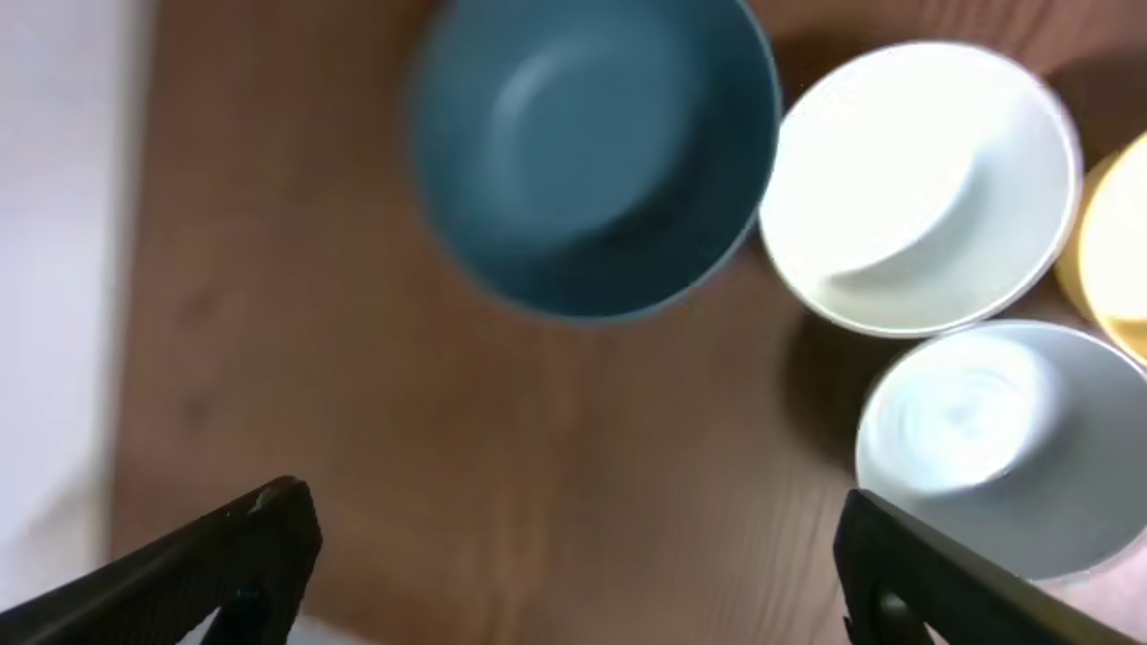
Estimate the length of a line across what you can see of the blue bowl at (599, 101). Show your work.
True span: about 16.6 cm
Opposite edges: (416, 161), (771, 161)
Apparent span = 771 - 416 = 355 px
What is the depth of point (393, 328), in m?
0.354
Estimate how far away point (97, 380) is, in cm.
42.2
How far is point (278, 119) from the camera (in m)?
0.352
